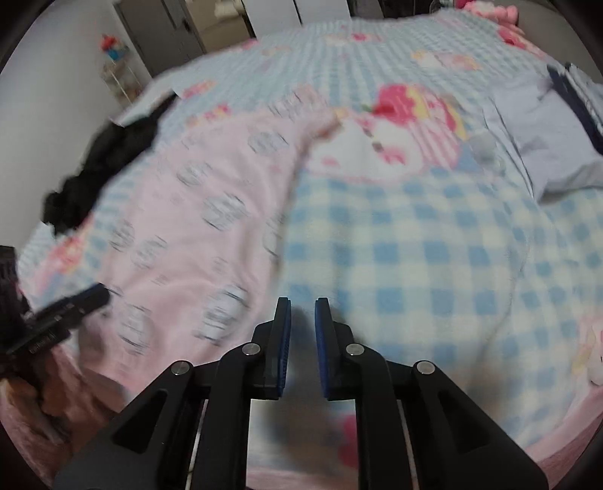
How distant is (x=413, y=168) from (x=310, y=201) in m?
0.094

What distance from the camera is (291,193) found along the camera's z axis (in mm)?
181

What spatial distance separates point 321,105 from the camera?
0.249m

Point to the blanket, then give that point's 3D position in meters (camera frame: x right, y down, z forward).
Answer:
[415,271], at (0.064, 0.015, 0.116)

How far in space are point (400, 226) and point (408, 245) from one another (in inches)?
0.60

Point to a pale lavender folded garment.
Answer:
[543,124]

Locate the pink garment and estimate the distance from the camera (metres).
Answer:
(200, 226), 0.194 metres

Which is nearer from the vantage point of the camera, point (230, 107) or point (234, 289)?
point (234, 289)

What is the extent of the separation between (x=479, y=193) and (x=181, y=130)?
46.3cm

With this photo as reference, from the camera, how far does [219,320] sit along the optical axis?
139 mm

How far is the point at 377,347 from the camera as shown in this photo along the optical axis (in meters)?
0.106

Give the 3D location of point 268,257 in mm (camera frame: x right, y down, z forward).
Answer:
(-20, 8, 152)

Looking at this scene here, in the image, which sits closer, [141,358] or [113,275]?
[141,358]

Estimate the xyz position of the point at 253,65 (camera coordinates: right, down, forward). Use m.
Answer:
(-0.137, -0.530, 0.522)

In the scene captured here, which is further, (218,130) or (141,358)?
(218,130)

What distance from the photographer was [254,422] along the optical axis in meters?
0.102

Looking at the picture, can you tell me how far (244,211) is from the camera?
7.38 inches

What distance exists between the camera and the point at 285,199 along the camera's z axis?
0.586ft

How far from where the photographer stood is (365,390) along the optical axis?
0.058 metres

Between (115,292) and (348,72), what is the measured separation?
0.464m
